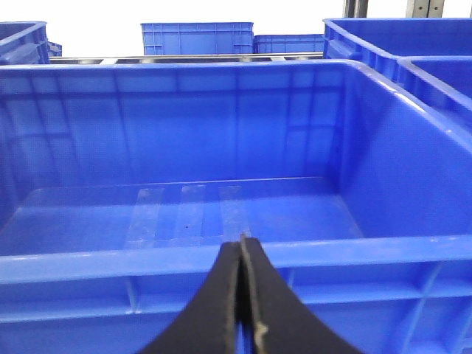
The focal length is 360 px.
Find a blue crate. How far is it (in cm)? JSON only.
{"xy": [218, 37], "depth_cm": 147.1}
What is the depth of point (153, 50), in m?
1.471
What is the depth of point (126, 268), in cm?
15.3
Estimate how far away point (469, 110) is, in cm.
30.8
